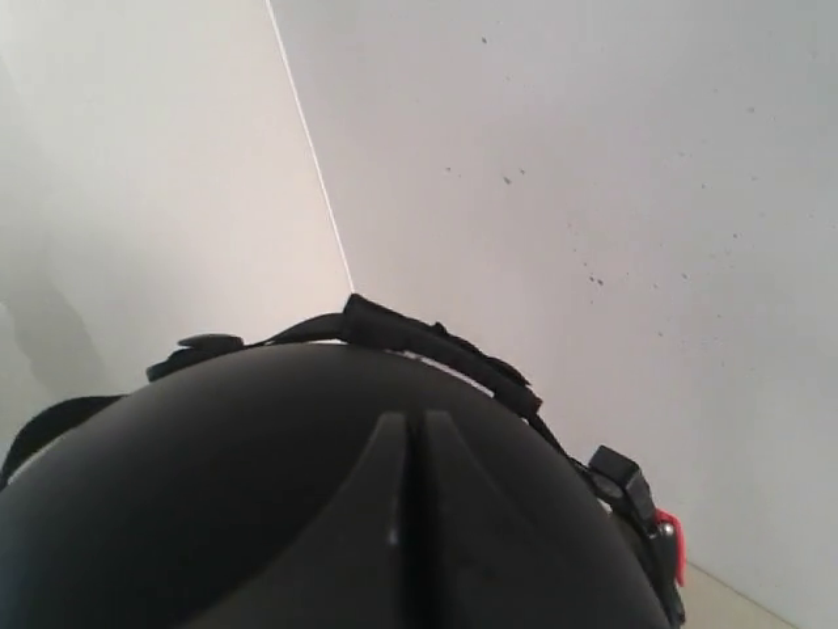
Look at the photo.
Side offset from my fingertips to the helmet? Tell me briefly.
Roughly 2.2 centimetres left.
